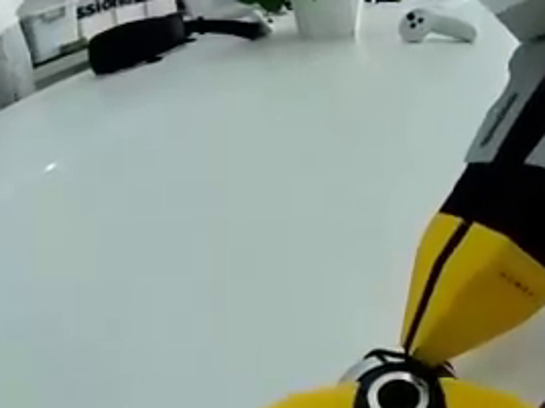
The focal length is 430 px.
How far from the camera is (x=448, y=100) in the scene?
38.1 cm

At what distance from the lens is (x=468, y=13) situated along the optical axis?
900 millimetres

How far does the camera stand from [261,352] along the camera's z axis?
0.173 m

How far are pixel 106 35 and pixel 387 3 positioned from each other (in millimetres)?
838

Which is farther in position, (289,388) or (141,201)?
(141,201)

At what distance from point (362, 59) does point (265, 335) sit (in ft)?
1.569

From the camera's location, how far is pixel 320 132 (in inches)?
14.06

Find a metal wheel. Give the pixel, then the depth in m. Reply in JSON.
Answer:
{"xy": [395, 406], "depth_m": 0.115}

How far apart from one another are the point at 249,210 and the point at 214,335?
0.335ft

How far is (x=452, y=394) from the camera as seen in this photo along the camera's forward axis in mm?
92

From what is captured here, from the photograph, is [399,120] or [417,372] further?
[399,120]

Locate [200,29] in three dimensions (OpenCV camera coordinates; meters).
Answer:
(-0.217, -0.453, 1.080)

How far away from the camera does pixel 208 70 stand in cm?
66.1

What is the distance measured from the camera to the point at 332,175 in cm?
28.9

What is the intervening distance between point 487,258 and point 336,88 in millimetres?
386

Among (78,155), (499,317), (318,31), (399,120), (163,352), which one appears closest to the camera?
(499,317)

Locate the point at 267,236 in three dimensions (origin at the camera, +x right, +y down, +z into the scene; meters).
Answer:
(-0.003, 0.018, 0.243)

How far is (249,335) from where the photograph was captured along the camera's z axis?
7.16 inches
